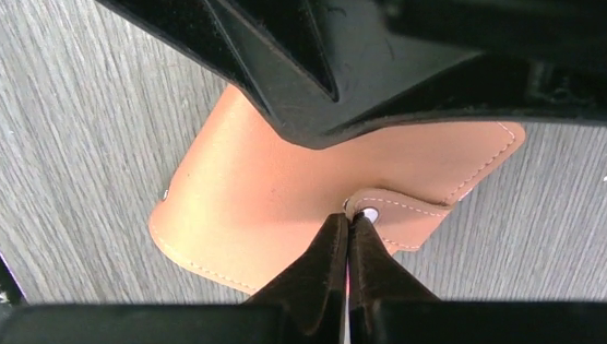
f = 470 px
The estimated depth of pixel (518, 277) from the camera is 19 centimetres.
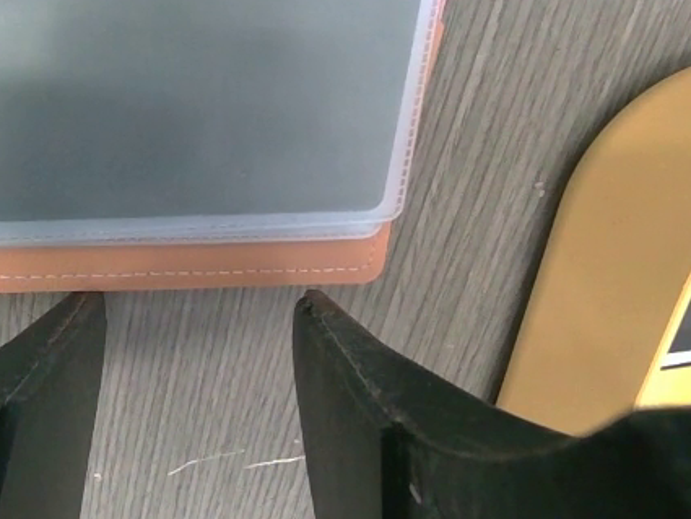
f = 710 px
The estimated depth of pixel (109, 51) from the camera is 11 centimetres.
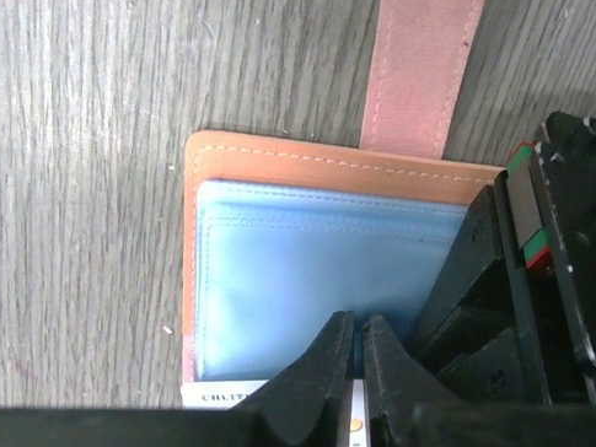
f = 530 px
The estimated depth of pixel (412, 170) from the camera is 13 centimetres.
